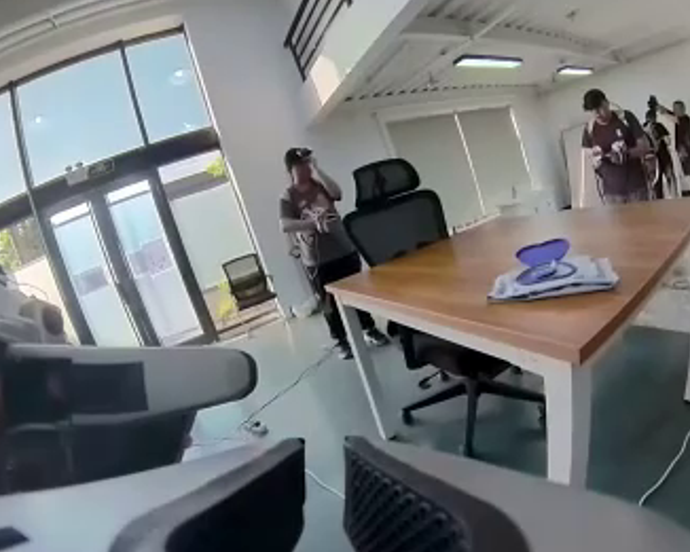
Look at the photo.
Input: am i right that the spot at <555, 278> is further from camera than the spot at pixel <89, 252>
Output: no
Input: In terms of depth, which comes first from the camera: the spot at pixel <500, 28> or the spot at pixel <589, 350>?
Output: the spot at pixel <589, 350>
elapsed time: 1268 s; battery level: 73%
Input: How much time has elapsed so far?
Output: 1268 seconds
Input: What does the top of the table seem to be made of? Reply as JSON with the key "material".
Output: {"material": "wood"}
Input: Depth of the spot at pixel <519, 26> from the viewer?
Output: about 3.0 m
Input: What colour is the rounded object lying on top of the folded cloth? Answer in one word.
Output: Purple
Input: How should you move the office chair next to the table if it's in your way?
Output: Push it slowly and steadily so it rolls on its base without tipping or catching the cables on the floor.
